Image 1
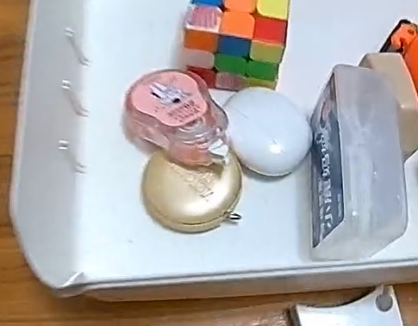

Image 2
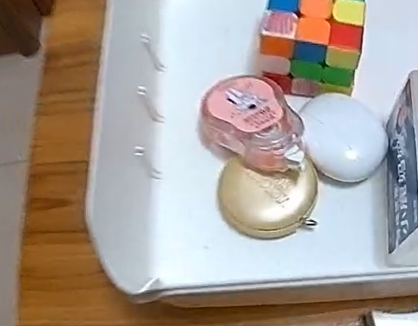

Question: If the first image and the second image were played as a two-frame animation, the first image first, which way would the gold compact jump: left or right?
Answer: Right.

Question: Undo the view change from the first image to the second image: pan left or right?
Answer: Right.

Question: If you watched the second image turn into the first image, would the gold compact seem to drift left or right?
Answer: Left.

